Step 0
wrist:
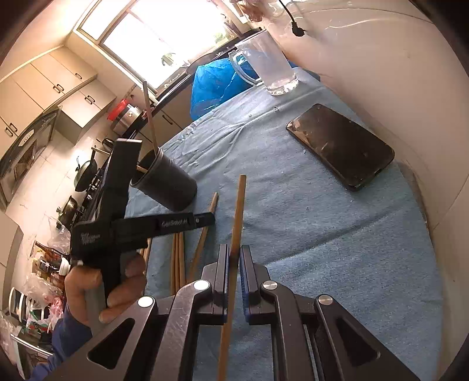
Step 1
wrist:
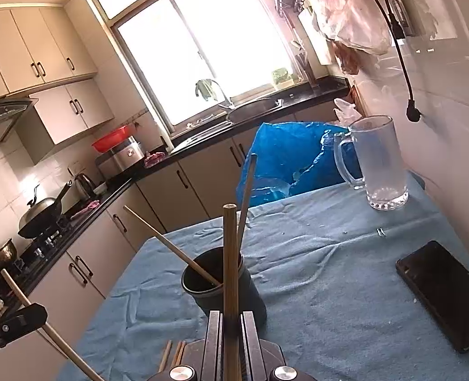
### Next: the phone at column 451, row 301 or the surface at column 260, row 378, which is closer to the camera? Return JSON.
{"result": "surface at column 260, row 378"}

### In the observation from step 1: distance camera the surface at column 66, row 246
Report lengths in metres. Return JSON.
{"result_m": 1.110}

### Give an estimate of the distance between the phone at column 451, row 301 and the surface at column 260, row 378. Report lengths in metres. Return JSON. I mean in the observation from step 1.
{"result_m": 0.287}

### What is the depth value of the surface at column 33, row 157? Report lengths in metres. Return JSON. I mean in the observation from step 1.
{"result_m": 1.570}

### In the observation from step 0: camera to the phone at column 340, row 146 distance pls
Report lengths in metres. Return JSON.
{"result_m": 0.181}

